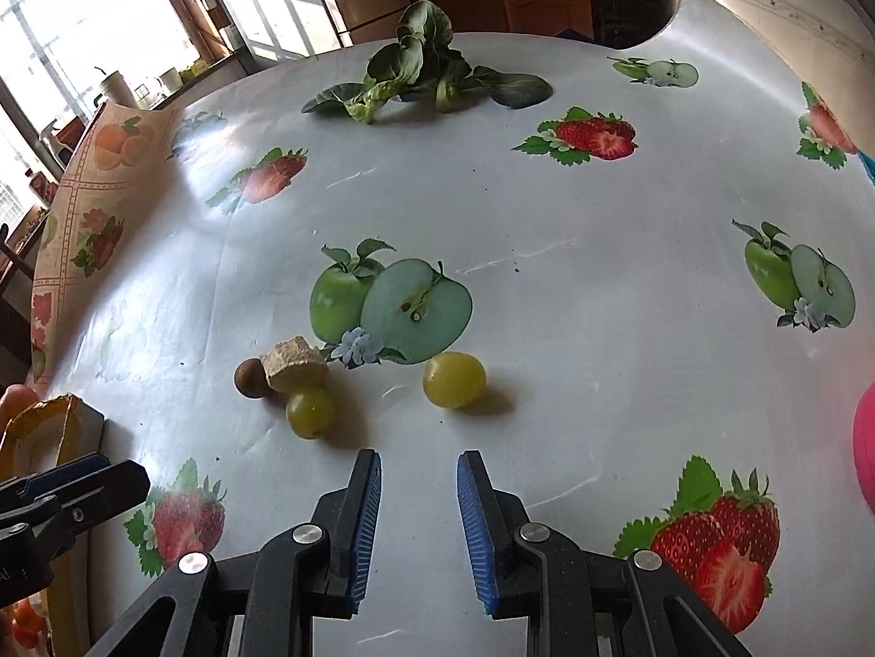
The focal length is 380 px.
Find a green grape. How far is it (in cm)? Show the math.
Position in the image: (453, 381)
Endpoints: (423, 375), (484, 385)
Span in pixels = √((484 − 423)² + (385 − 375)²) = 62 px
Actual span ≈ 2.6 cm
Distance = focal length × actual span ÷ span in pixels = 380 × 2.6 ÷ 62 = 15.9 cm
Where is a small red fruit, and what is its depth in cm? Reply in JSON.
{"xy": [688, 536], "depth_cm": 10.4}
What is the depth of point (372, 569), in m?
0.140
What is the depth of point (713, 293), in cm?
14.9
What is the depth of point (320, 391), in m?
0.175
